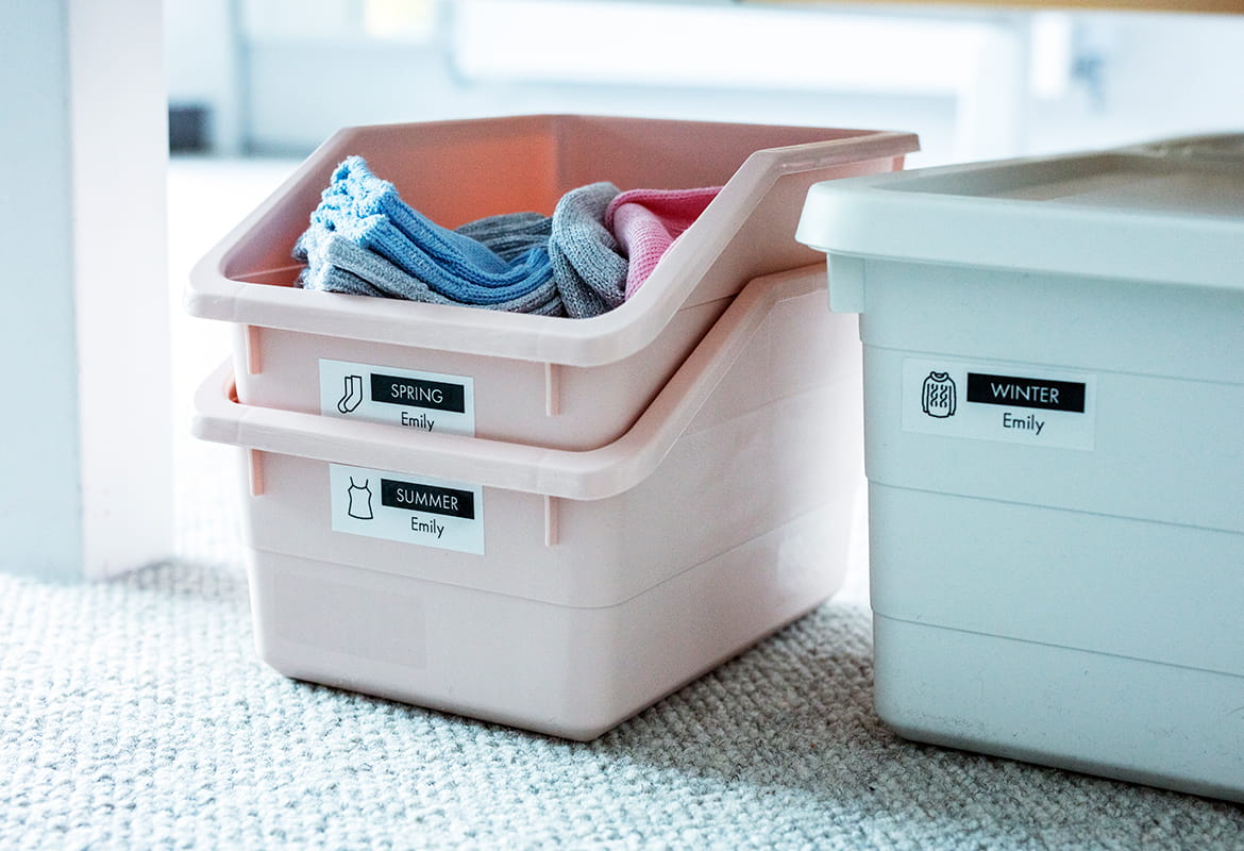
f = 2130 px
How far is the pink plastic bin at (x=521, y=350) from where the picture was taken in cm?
90.5 cm
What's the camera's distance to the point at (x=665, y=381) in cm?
95.5 cm
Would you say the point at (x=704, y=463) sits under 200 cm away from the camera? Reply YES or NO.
YES
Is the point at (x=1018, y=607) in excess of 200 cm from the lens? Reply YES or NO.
NO
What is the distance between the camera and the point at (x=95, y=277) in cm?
111.2 cm
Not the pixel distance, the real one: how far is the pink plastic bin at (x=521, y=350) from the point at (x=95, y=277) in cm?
31.4 cm
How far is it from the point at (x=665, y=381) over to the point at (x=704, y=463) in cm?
5.2 cm
